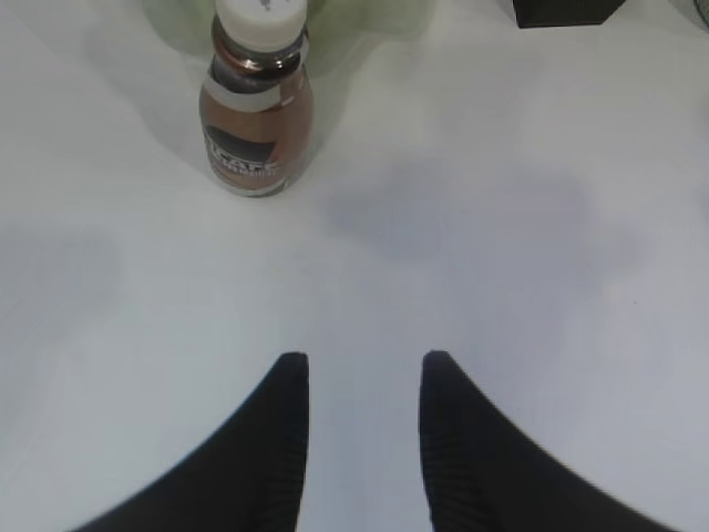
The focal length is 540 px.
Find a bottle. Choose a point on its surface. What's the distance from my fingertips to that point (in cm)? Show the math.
Where the fingertips would meet: pixel (365, 391), depth ≈ 12.0 cm
Bottle: pixel (257, 105), depth ≈ 24.0 cm
Forward = object depth − fingertip depth = 24.0 − 12.0 = 12.0 cm
Right of the fingertips ≈ -4.5 cm
Down from the fingertips ≈ -9.4 cm
Total distance = √(forward² + right² + down²) = √(12.0² + (-4.5)² + (-9.4)²) = 15.9 cm
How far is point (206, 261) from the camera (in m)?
0.33
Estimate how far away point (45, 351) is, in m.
0.30
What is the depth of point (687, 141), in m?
0.42
